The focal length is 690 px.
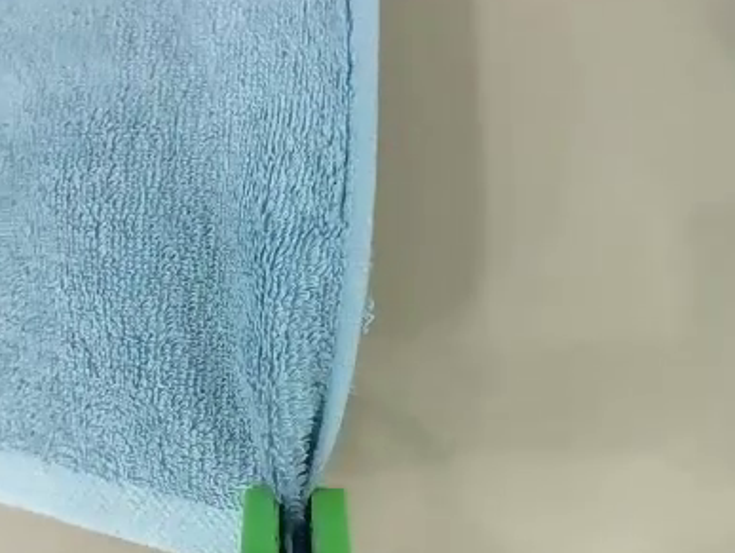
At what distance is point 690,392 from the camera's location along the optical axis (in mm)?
200

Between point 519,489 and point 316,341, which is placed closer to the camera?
point 316,341

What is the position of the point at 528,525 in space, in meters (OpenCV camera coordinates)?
(0.054, 0.079, 0.209)

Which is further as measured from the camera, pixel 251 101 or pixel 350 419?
pixel 350 419

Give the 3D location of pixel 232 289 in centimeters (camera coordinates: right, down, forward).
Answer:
(-3.3, 0.3, 16.6)

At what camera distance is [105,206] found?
16.6 centimetres

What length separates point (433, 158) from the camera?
176 millimetres

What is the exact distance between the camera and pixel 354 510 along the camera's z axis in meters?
0.203

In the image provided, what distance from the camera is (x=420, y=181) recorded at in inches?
7.00

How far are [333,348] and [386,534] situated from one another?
8.5 cm

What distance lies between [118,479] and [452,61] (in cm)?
14.6

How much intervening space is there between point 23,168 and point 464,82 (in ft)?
0.380

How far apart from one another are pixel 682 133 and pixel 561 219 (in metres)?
0.044

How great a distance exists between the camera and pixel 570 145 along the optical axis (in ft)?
0.583

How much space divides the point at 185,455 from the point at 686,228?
0.156 metres

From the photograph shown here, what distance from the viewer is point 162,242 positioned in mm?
166

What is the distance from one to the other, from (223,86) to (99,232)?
0.049m

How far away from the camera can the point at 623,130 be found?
17.7cm

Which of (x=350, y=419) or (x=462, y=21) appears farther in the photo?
(x=350, y=419)

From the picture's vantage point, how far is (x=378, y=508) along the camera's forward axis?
0.204 metres

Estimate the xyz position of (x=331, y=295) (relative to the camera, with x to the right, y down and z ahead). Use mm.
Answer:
(-8, 4, 155)
